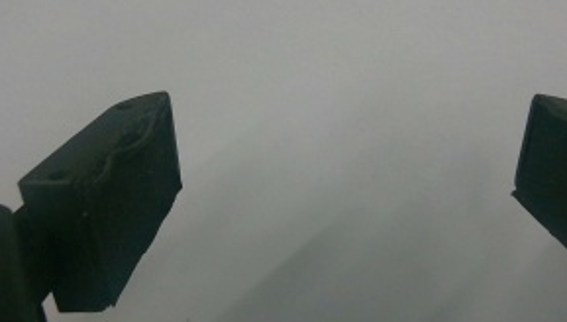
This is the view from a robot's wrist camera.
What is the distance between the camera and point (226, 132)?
6.1 inches

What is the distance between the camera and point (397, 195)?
5.1 inches

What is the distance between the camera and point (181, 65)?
7.0 inches

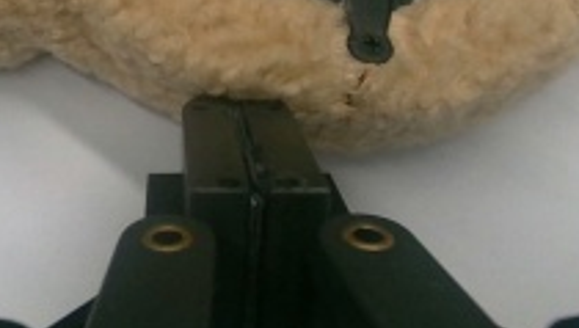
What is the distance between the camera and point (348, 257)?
2.7 inches

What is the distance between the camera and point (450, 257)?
4.5 inches

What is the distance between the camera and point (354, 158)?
4.3 inches

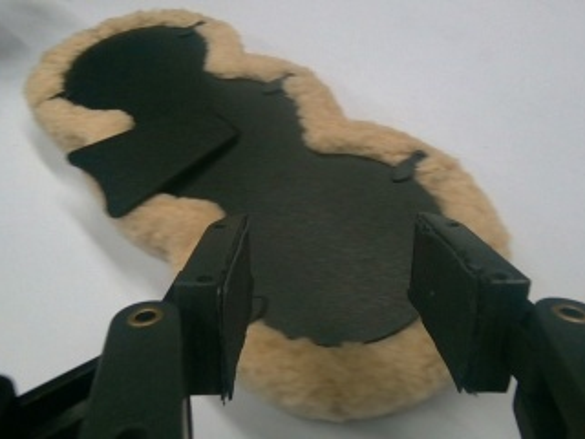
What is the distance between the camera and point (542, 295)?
6.4 inches

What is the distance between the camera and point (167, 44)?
9.8 inches

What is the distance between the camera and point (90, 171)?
7.2 inches

